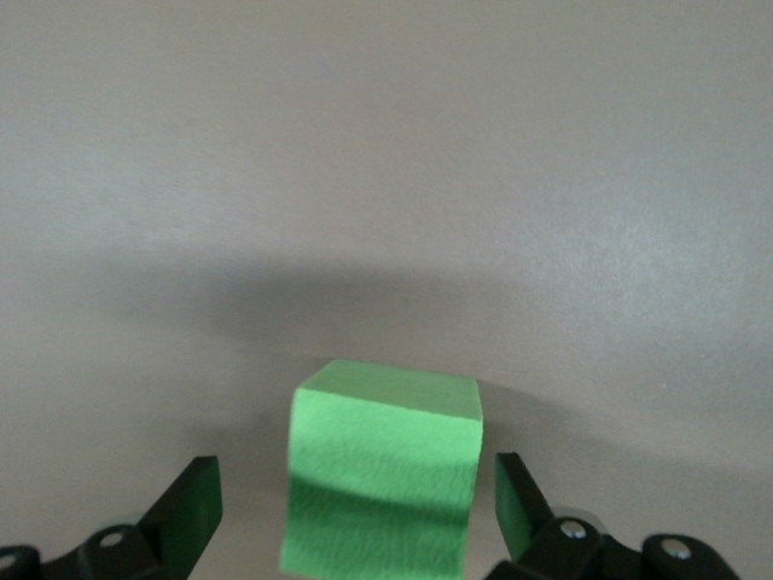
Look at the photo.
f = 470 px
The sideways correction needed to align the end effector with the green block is 0.9 cm to the right.
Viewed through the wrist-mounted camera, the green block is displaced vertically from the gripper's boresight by 1.7 cm up.
